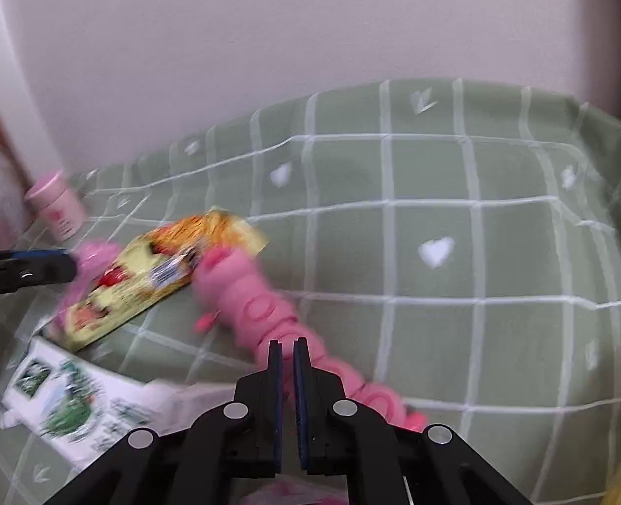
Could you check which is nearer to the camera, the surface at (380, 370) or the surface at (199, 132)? surface at (380, 370)
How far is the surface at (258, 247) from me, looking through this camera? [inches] 7.4
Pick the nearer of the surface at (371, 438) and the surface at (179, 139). surface at (371, 438)
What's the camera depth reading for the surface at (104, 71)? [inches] 8.2
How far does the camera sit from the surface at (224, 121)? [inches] 9.1
